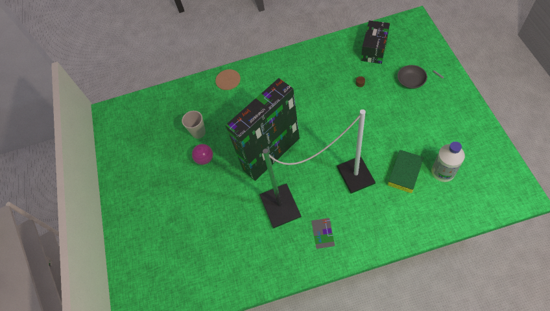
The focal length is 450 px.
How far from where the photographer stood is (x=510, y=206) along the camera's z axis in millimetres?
1262

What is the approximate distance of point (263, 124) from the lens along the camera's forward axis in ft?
3.96

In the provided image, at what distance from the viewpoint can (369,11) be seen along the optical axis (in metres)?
2.74

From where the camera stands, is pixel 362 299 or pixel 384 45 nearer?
pixel 384 45

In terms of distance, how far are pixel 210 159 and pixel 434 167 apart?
678mm

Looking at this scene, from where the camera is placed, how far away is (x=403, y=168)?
132.1 centimetres

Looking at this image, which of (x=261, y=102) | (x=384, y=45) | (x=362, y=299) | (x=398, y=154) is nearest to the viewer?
(x=261, y=102)

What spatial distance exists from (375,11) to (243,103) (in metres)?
1.56

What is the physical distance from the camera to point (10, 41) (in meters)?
1.93

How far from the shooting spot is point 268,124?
122.8 cm

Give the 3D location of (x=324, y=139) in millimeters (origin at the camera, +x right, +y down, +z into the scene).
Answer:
(159, -51, 1433)

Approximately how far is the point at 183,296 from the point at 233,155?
45.6 centimetres

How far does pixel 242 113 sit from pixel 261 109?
0.05 m

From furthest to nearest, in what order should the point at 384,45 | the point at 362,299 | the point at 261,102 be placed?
the point at 362,299
the point at 384,45
the point at 261,102

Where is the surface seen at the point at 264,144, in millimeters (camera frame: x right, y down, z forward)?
(-29, -33, 1285)

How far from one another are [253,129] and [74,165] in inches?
21.67

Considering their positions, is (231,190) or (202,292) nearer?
(202,292)

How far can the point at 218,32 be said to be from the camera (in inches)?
110.16

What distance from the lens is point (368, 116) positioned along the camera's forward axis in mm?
1456

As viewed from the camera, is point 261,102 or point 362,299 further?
point 362,299

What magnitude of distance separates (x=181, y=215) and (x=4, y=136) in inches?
63.28

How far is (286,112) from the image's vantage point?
4.155 ft

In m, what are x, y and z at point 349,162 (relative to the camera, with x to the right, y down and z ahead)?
(0.228, 0.021, 1.368)
